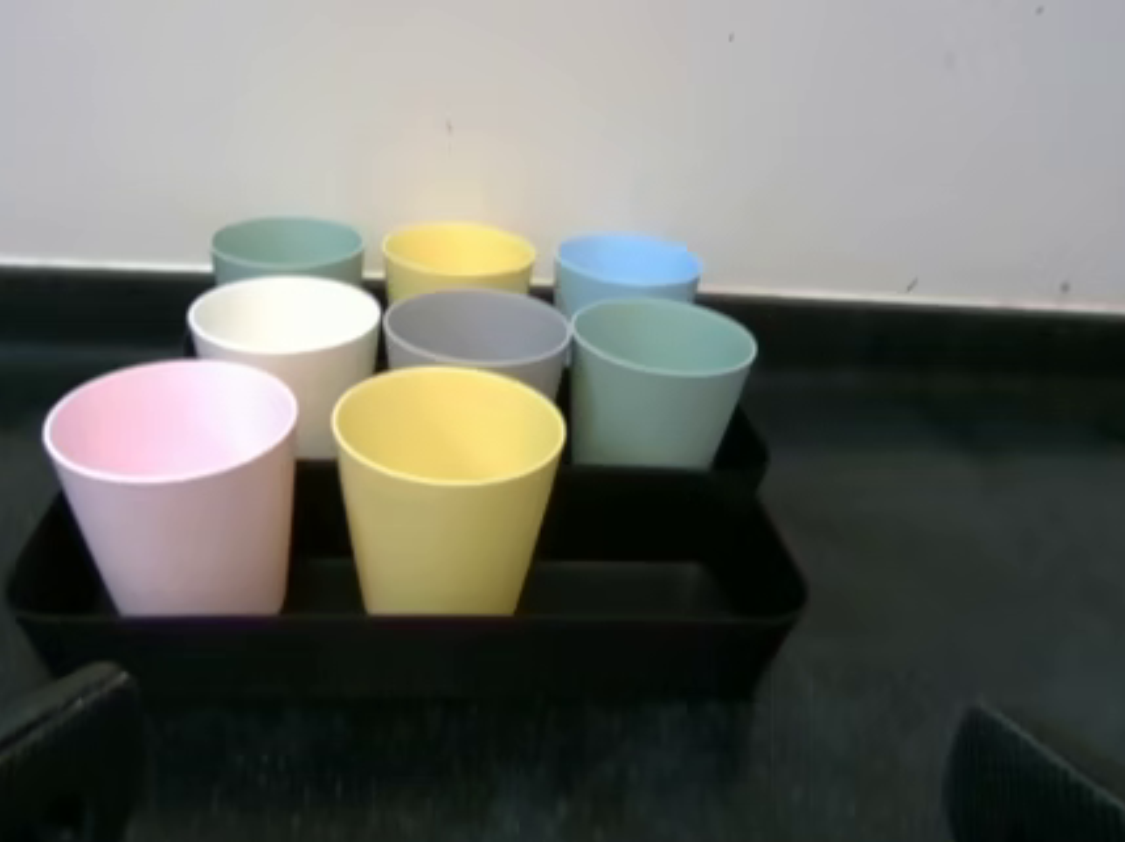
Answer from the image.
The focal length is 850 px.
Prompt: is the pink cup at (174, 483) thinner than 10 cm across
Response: yes

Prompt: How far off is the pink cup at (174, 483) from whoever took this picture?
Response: ~23.4 cm

